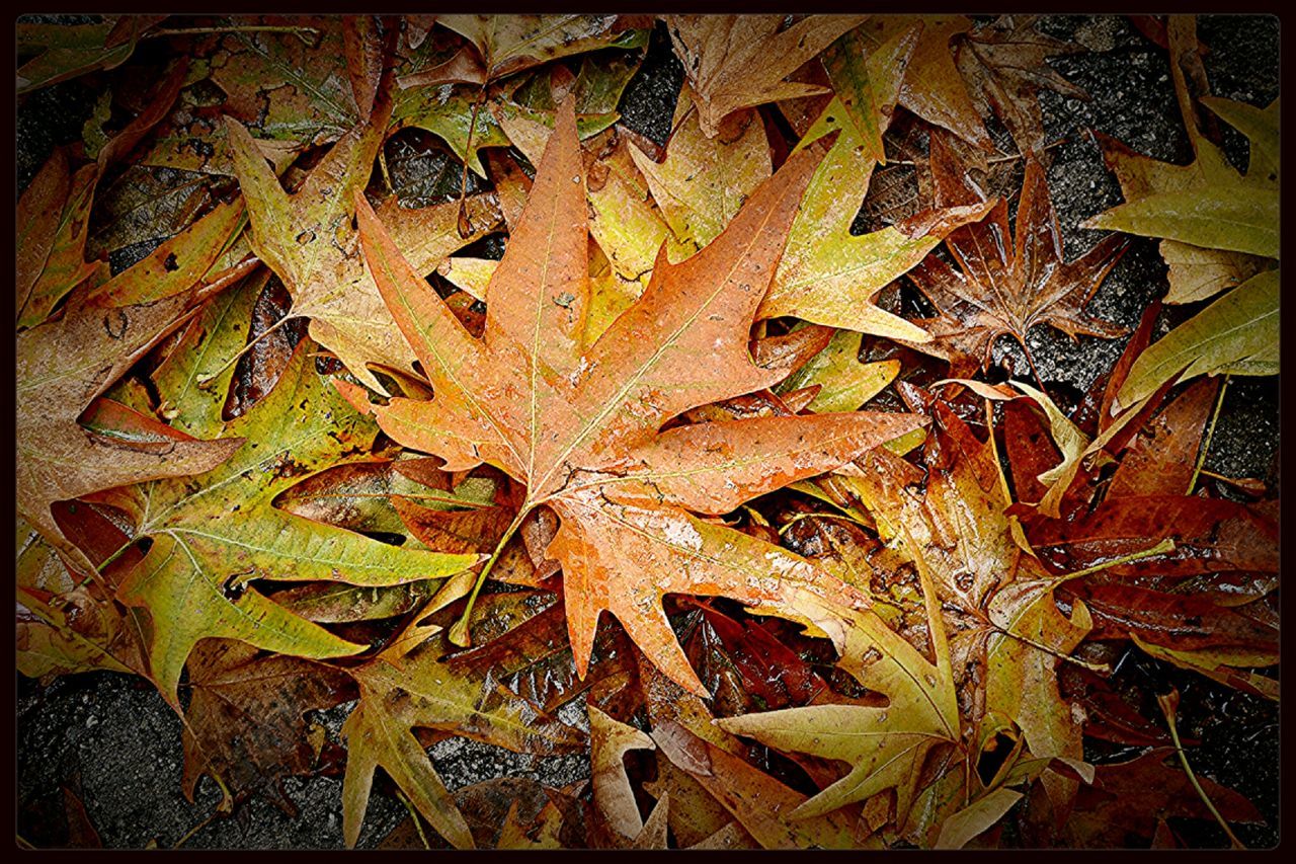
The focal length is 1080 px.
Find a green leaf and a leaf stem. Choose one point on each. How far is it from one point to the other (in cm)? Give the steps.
Green leaf: pixel (260, 535), depth ~ 37.7 cm
Leaf stem: pixel (231, 28), depth ~ 40.2 cm
Offset in the image plane ~ 18.7 cm
Depth offset = 40.2 - 37.7 = 2.5 cm
Total distance = sqrt(offset in the image plane**2 + depth offset**2) = sqrt(18.7**2 + 2.5**2) = 18.9 cm
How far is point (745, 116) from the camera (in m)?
0.39
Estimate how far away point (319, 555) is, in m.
0.37
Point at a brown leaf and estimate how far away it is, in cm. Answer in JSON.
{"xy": [623, 406], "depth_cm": 35.7}
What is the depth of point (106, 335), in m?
0.38
